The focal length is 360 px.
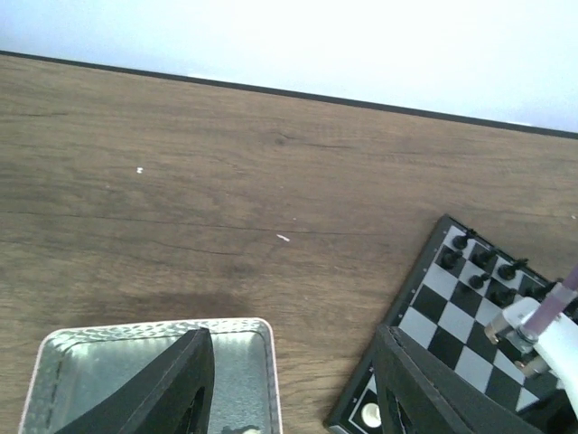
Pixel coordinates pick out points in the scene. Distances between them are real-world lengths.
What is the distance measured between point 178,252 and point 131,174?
0.115 m

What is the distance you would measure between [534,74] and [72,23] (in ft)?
2.184

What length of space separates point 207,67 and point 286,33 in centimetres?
12.7

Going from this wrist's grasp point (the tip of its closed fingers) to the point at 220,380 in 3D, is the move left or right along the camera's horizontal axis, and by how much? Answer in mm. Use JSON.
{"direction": "left", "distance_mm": 63}

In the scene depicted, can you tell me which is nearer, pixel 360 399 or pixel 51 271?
pixel 360 399

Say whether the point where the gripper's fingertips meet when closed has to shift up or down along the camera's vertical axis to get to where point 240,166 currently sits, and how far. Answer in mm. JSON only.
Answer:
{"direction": "up", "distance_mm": 100}

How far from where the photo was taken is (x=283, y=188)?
431 mm

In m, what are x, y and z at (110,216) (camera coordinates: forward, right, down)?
(0.370, -0.191, -0.004)

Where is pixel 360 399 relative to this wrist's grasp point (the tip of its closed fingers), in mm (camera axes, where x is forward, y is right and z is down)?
(211, 59, 121)

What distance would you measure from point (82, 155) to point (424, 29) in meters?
0.461

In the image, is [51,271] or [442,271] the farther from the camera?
[442,271]

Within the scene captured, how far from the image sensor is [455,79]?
54.3cm

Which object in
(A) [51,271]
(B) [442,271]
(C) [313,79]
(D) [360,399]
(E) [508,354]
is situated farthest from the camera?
(C) [313,79]

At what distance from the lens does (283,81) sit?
21.28 inches

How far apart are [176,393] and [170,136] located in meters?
0.418

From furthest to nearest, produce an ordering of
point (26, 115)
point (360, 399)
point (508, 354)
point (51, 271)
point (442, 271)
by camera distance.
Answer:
point (26, 115) > point (442, 271) > point (51, 271) > point (360, 399) > point (508, 354)

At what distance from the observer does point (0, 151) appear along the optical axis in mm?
385

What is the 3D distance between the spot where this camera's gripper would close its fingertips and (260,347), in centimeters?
24.7

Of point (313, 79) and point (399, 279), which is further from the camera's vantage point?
point (313, 79)

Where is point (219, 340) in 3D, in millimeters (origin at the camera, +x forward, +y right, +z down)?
(323, -67, 110)

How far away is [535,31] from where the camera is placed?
479mm

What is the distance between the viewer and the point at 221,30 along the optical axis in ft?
1.535

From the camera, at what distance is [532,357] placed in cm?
21.6

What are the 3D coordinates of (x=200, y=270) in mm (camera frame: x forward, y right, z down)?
(358, -93, 51)

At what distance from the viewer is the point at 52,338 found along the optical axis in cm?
26.2

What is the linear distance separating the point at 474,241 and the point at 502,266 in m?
0.040

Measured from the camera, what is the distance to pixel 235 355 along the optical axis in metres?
0.319
